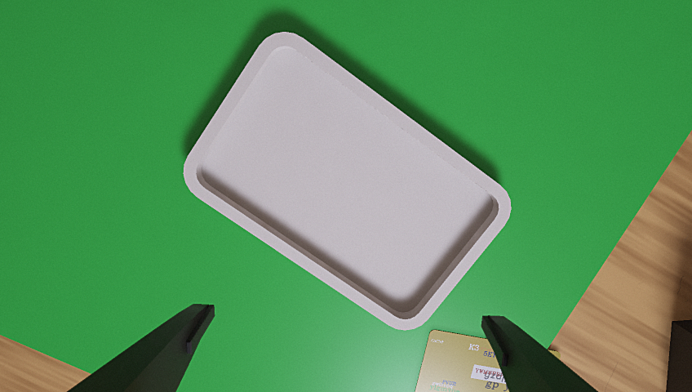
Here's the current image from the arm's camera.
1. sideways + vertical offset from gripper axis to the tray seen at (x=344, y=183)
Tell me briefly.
That's 0.004m left and 0.015m up.
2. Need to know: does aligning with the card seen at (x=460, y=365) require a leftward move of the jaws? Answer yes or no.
No.
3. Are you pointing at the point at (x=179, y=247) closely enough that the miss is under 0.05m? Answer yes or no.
No.
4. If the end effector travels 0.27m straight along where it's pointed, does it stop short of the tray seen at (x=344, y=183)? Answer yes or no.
No.
